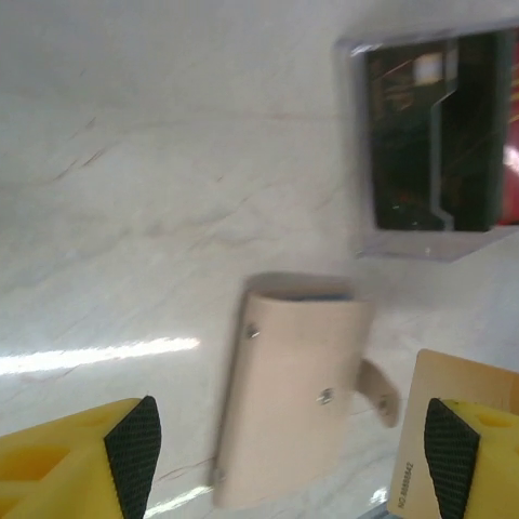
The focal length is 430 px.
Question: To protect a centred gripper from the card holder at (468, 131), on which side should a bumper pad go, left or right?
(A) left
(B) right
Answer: B

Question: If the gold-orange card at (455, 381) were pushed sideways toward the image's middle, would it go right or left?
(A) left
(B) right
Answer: A

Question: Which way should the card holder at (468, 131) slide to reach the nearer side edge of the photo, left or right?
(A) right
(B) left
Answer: A

